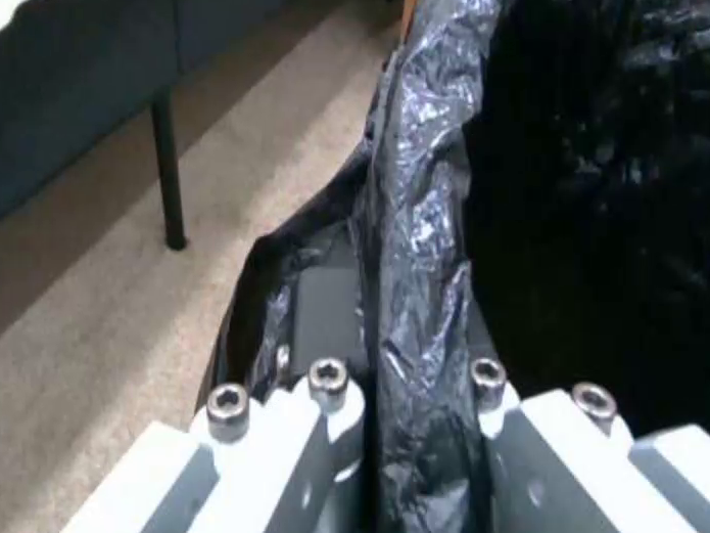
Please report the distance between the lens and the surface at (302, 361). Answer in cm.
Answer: 9.6 cm
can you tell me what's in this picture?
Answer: a gripper with white and grey fingers is over the edge of a bin-like container lined with shiny black plastic, with beige carpet and a dark piece of furniture on a thin leg off to the left.
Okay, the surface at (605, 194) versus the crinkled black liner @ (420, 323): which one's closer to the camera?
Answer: The crinkled black liner @ (420, 323)
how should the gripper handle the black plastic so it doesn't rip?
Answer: pinch a gathered fold of it gently and lift slowly without yanking.
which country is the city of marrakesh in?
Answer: morocco
